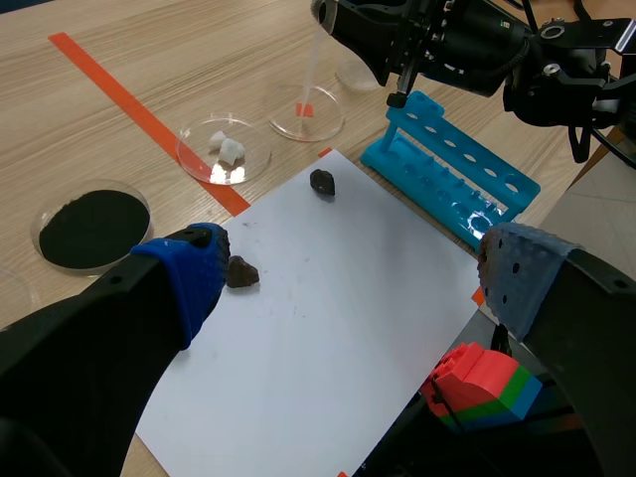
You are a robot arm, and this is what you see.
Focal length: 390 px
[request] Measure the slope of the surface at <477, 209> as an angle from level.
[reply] 6 deg
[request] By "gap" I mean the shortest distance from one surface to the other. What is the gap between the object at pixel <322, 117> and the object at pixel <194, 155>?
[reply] 2 centimetres
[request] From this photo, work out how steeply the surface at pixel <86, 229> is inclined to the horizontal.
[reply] 2 deg
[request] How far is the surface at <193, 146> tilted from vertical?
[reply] 89 deg
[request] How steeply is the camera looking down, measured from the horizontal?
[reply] 56 deg
